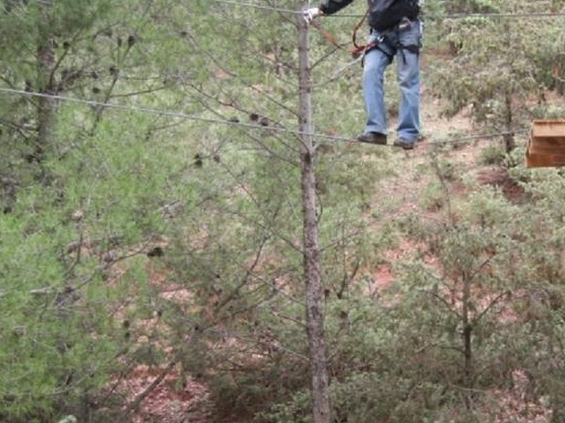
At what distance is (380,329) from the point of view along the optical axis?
432 inches

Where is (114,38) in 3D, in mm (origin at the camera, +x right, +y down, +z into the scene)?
(-1355, -1410, 10558)

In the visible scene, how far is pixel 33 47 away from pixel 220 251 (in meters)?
2.57

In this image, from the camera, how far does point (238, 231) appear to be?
37.6ft

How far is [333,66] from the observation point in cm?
1075

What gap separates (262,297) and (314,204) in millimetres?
1586

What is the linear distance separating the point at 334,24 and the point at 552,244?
256cm

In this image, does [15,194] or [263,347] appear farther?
[263,347]

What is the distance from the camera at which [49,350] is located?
27.7ft

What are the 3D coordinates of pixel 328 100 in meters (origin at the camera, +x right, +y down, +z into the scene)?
(0.40, -0.95, 10.98)

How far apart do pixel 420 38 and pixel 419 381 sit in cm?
427

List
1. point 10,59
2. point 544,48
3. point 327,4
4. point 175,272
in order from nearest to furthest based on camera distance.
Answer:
point 327,4
point 10,59
point 175,272
point 544,48

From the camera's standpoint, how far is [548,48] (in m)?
13.4

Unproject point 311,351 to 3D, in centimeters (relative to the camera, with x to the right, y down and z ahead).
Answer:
(23, 111, 1003)

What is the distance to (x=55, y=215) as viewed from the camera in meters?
8.91

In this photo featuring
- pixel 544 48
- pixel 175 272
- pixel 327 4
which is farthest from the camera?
pixel 544 48

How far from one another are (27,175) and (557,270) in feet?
14.2

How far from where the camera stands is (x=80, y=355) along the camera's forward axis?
8897 millimetres

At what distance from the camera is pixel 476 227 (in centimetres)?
1048

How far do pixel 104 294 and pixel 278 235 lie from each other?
1.88 metres

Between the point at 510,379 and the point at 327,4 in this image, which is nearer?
the point at 327,4

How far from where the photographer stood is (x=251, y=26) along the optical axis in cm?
1035
